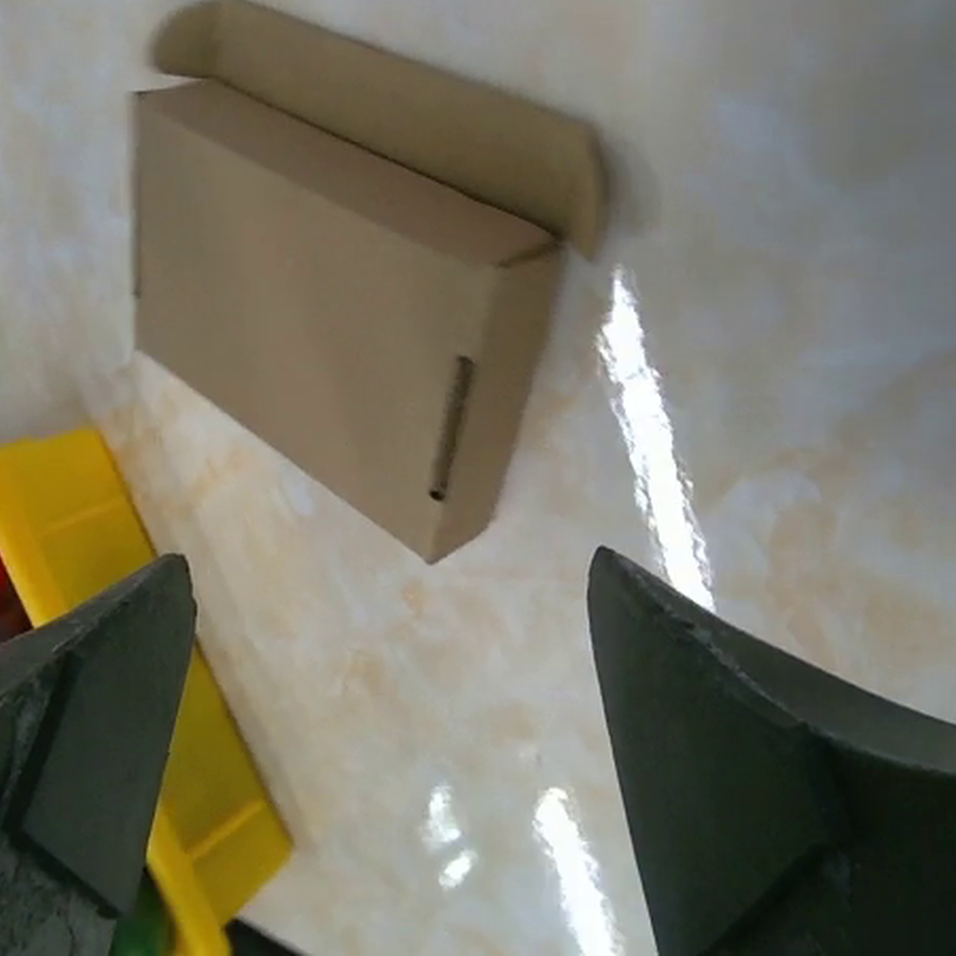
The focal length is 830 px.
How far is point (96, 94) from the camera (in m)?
0.289
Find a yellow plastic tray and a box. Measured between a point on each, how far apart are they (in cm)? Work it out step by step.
Yellow plastic tray: at (54, 501), depth ≈ 34.3 cm
Box: at (340, 282), depth ≈ 19.8 cm
Offset in the image plane ≈ 14.5 cm
Depth offset = 34.3 − 19.8 = 14.5 cm
Straight-line distance = √(offset in the image plane² + depth offset²) = √(14.5² + 14.5²) = 20.5 cm
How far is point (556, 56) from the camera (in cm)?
17.4
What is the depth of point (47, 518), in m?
0.339
